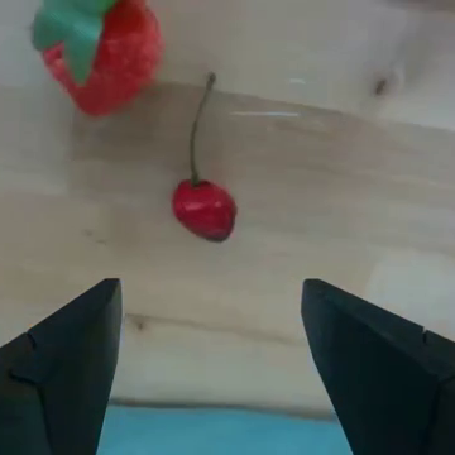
<question>Ranked by vertical place in the image, with rank 1 nearest the top edge, which of the small red cherry at x=204, y=206 or the strawberry at x=130, y=44 has the higher-numbered rank?</question>
<answer>the small red cherry</answer>
<question>Is pulling the small red cherry at x=204, y=206 to the right in the photo a way to move it away from the strawberry at x=130, y=44?</question>
<answer>yes</answer>
<question>If the image is covered over from the bottom upward, is the small red cherry at x=204, y=206 hidden before the strawberry at x=130, y=44?</question>
<answer>yes</answer>
<question>If x were measured rightward from the left edge, which of the strawberry at x=130, y=44 and the image centre would have the higher x, the object or the centre?</question>
<answer>the centre</answer>
